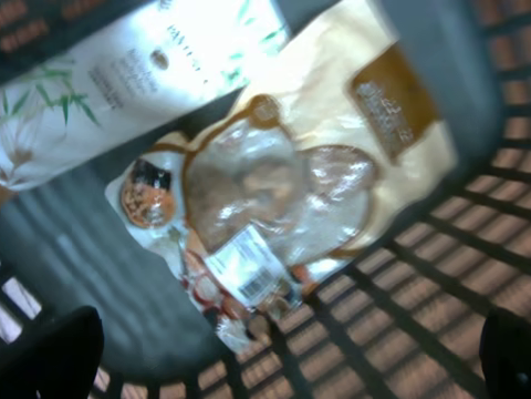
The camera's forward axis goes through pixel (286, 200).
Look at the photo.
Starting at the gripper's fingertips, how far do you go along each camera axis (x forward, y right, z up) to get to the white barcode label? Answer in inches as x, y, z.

[5.4, -1.0, -0.4]

